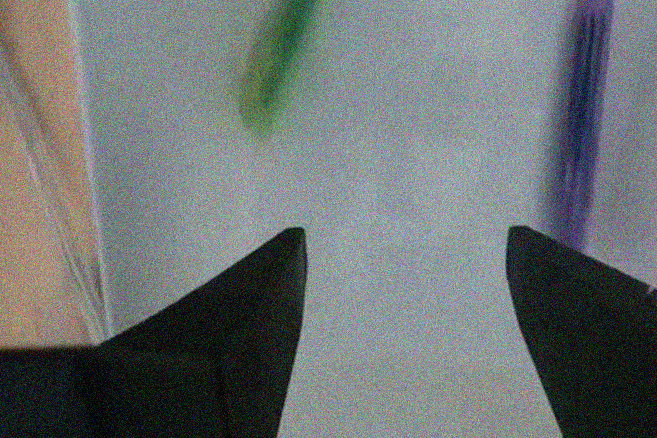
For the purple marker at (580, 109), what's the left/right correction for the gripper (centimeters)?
5.6 to the right
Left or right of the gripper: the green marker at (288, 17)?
left
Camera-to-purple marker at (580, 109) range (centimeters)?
15.2
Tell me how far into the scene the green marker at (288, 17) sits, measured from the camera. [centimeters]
14.3
